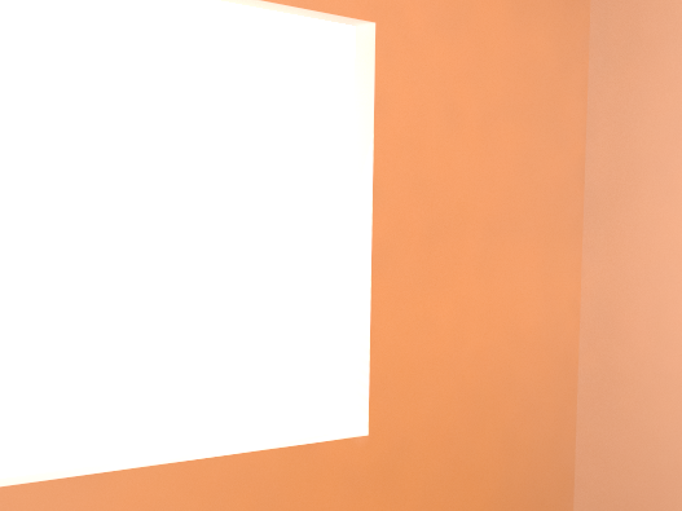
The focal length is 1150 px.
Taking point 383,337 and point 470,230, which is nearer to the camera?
point 383,337

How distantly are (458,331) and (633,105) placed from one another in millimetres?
1130

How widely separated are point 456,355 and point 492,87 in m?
0.98

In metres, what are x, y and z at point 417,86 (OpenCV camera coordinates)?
(0.26, -0.57, 3.93)

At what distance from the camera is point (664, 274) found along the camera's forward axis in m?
4.27

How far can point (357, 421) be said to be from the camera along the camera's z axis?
3.86m

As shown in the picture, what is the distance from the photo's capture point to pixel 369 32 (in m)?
3.82

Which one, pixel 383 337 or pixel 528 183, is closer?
pixel 383 337

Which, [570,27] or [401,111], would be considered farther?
[570,27]

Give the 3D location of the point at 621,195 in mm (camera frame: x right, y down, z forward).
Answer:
(1085, -229, 4418)

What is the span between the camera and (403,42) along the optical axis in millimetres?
3879

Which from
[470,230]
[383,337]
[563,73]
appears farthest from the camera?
[563,73]

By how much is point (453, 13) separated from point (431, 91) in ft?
0.97

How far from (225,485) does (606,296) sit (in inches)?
71.2

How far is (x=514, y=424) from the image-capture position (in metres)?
4.31

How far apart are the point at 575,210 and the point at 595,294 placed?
342 millimetres

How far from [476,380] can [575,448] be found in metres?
0.68

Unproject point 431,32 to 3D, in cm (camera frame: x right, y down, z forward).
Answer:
(31, -76, 397)

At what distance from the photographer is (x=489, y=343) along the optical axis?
4206mm

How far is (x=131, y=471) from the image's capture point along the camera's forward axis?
10.6ft

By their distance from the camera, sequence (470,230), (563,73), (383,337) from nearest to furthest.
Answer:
(383,337)
(470,230)
(563,73)

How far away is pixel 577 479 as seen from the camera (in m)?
4.56

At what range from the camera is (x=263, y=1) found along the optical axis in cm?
351
